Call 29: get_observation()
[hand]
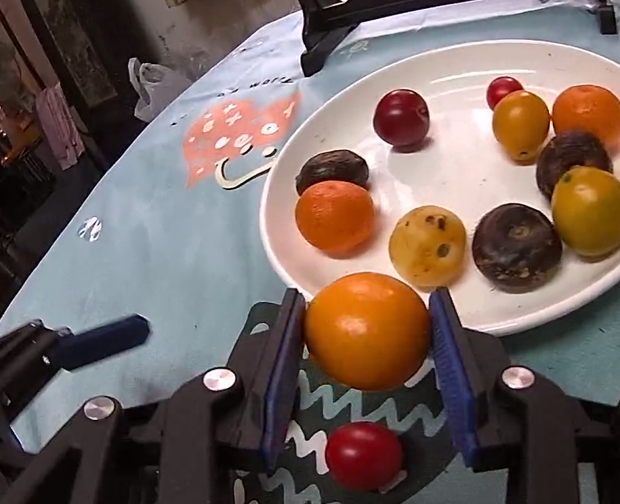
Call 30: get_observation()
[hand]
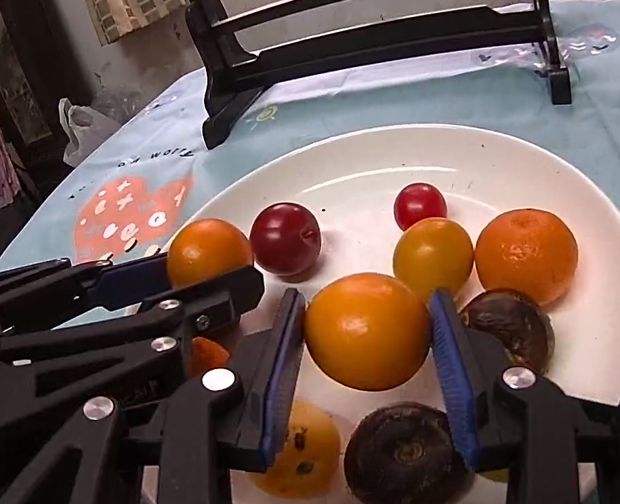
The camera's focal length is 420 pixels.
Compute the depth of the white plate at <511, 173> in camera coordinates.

approximately 20.8 centimetres

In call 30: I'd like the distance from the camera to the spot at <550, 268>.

approximately 14.3 centimetres

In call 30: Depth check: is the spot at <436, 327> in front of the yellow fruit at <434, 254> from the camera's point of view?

yes

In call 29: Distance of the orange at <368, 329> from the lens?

approximately 11.0 centimetres

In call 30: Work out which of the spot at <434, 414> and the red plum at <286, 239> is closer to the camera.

the spot at <434, 414>

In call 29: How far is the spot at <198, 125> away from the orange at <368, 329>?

approximately 41.9 centimetres

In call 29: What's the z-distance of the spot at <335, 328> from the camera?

approximately 11.2 centimetres

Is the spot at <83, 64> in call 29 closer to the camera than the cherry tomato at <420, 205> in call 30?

no

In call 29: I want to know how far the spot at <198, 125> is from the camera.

approximately 46.4 centimetres

